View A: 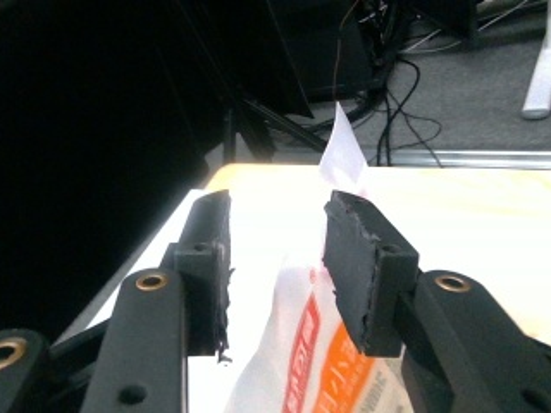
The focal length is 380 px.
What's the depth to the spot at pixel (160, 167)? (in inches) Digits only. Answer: 53.8
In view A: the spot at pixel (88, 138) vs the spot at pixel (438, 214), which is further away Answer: spot at pixel (88, 138)
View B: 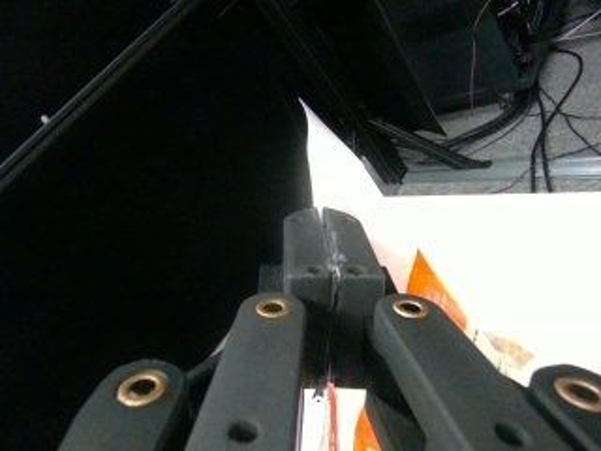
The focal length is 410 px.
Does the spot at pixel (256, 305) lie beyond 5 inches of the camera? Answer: No.
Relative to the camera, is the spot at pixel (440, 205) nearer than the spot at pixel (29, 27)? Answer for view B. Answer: Yes.
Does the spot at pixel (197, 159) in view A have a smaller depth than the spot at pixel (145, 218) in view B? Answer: No.
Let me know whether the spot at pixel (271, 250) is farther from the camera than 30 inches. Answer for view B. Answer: Yes.
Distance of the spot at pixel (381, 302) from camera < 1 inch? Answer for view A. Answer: No.
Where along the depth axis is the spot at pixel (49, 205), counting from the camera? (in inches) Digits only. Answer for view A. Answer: 40.6
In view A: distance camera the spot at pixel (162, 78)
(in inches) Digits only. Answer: 52.3
